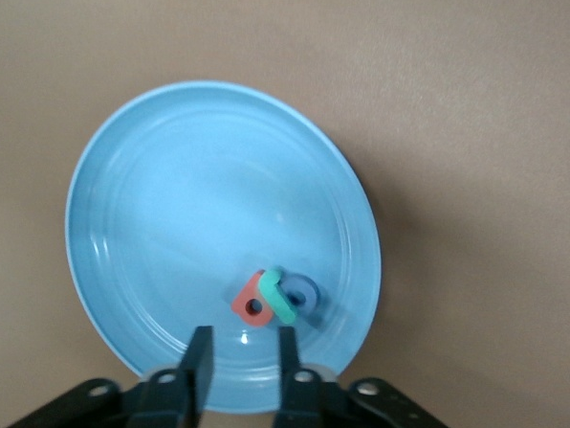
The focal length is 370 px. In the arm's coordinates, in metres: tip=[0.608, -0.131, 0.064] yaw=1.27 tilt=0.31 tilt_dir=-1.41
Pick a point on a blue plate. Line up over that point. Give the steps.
Blue plate: at (205, 186)
Going straight down, the gripper lands at: (274, 295)
Gap right in the picture ≈ -0.047 m
Gap up in the picture ≈ 0.060 m
Picture right, in the arm's axes = (cos(yaw), sin(yaw)) = (cos(1.27), sin(1.27)) = (0.296, 0.955)
Picture up, in the arm's axes = (-sin(yaw), cos(yaw)) = (-0.955, 0.296)
Move = gap right × picture right + gap up × picture up = -0.047 × (0.296, 0.955) + 0.060 × (-0.955, 0.296) = (-0.071, -0.027) m
New position = tip + move = (0.608, -0.131) + (-0.071, -0.027) = (0.537, -0.158) m
Length of the move = √((-0.071)² + (-0.027)²) = 0.076 m
Lined up before the move (within 0.02 m)? 0.076 ≥ 0.02, so no
